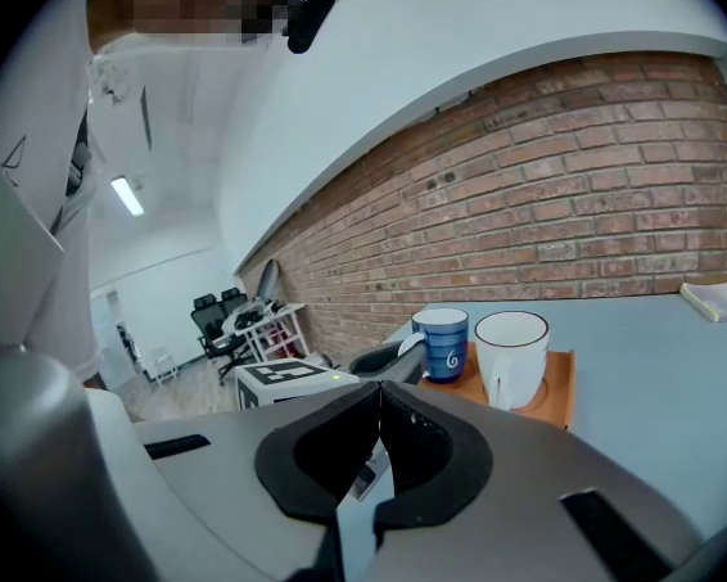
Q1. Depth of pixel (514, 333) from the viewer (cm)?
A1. 18.0

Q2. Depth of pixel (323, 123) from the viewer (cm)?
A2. 66.1

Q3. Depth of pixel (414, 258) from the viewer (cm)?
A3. 74.4

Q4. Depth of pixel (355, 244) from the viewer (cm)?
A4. 96.2

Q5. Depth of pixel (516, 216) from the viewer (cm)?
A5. 43.9

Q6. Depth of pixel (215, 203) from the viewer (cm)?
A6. 317.9

